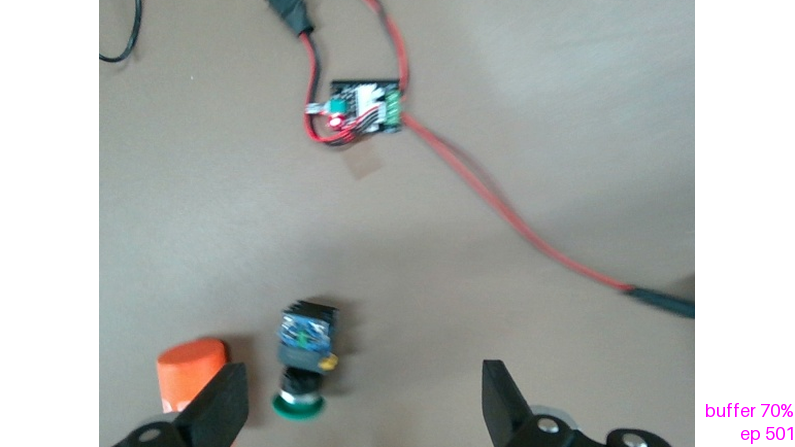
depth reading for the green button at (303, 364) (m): 0.279
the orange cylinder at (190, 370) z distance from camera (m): 0.283
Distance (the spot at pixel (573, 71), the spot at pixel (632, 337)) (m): 0.183
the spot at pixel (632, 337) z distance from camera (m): 0.273
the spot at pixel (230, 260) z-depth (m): 0.308
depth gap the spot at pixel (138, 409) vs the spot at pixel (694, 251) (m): 0.080
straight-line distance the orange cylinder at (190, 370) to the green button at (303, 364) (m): 0.083
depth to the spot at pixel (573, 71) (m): 0.255
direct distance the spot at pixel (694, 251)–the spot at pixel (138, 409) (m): 0.446
